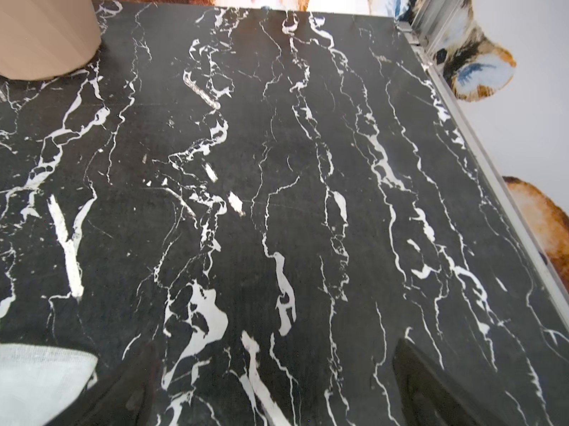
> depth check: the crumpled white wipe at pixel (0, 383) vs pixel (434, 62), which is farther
Pixel (434, 62).
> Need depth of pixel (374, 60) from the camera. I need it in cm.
About 30.7 cm.
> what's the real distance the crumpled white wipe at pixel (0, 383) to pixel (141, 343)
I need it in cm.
About 6.9 cm.
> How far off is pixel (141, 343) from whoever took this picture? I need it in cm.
About 14.2 cm.
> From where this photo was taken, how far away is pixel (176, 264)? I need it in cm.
About 16.5 cm.
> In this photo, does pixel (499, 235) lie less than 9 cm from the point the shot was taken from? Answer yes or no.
No.
